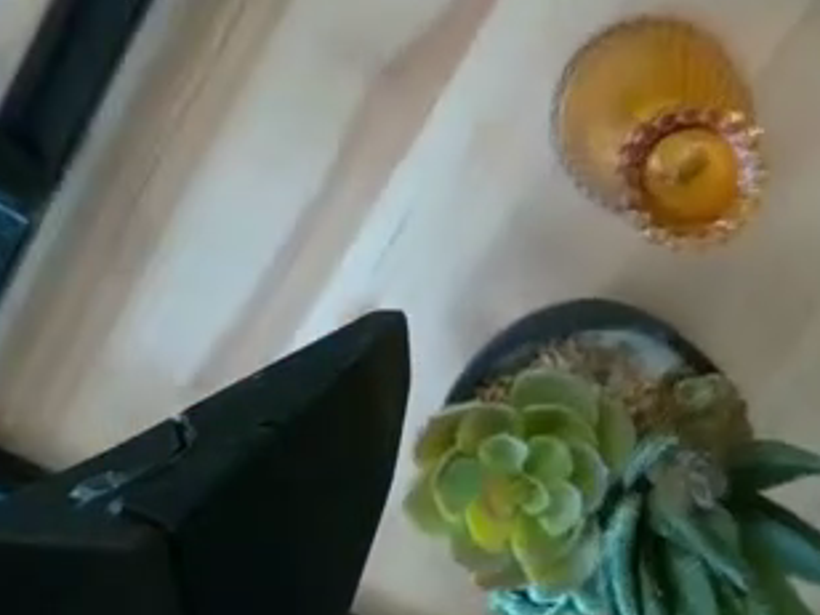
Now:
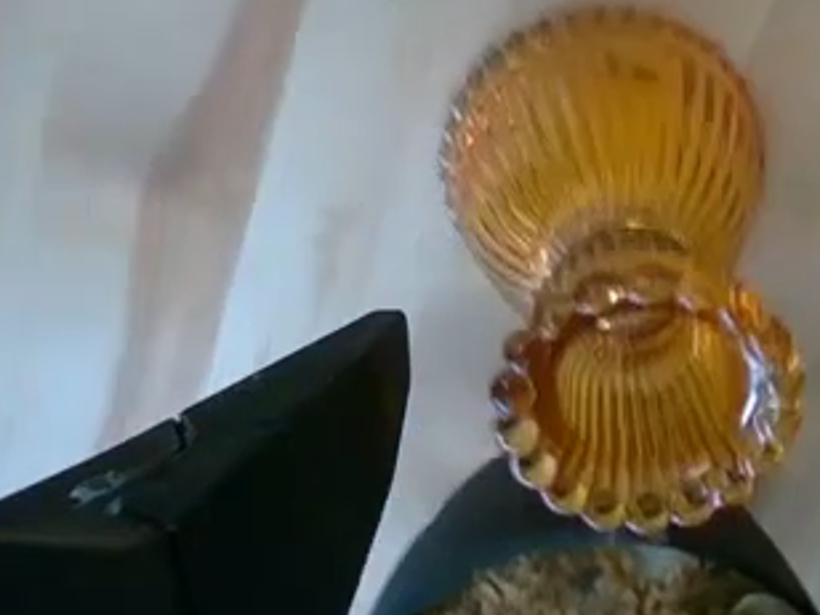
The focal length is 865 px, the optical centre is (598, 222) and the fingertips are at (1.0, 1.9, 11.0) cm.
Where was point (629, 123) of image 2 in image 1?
[679, 76]
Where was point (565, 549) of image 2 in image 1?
[600, 342]
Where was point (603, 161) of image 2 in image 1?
[662, 92]
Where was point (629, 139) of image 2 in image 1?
[677, 83]
